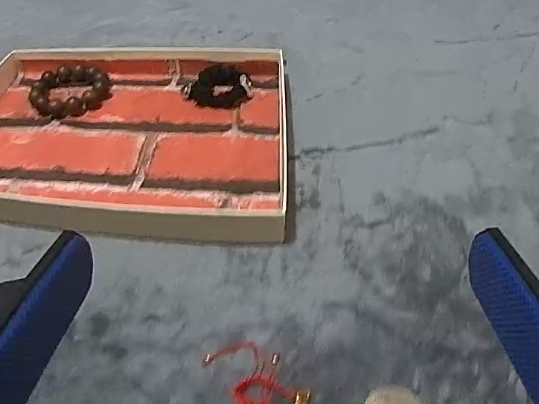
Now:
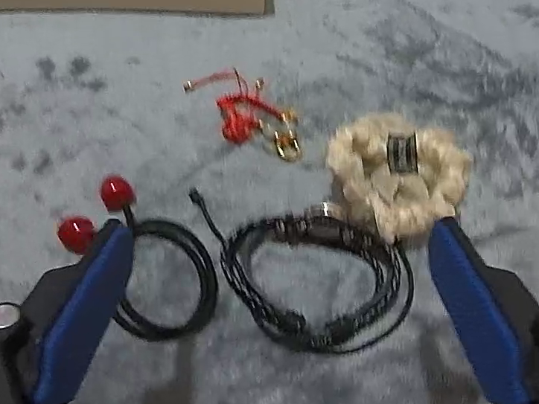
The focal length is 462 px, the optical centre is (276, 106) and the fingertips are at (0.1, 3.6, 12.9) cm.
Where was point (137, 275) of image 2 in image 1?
out of view
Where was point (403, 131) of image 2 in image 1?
out of view
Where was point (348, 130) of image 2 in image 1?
out of view
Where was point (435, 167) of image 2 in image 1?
out of view
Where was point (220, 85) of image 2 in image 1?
[237, 359]
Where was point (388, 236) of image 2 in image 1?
out of view
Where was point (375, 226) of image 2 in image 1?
out of view
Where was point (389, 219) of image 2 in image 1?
out of view
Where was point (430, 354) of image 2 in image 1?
out of view
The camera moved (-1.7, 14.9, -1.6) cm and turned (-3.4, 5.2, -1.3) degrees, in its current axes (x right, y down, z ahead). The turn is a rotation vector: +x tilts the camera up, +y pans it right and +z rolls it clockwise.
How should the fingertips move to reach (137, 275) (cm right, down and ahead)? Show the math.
Same point in image 1: out of view, so can't triangulate
Depth ≈ 17.2 cm
Right of the camera ≈ -5.6 cm
Down from the camera ≈ 6.9 cm
Offset = (right, down, depth) - fingertips = (-5.6, 6.9, 17.2) - (0.1, 3.6, 12.9) = (-5.7, 3.3, 4.3) cm
Is that point where the fingertips would close? no
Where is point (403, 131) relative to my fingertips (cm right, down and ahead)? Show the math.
Same point in image 1: out of view, so can't triangulate
Depth ≈ 24.1 cm
Right of the camera ≈ 6.8 cm
Down from the camera ≈ 1.3 cm
Offset = (right, down, depth) - fingertips = (6.8, 1.3, 24.1) - (0.1, 3.6, 12.9) = (6.7, -2.3, 11.2) cm
Is that point where the fingertips would close? no
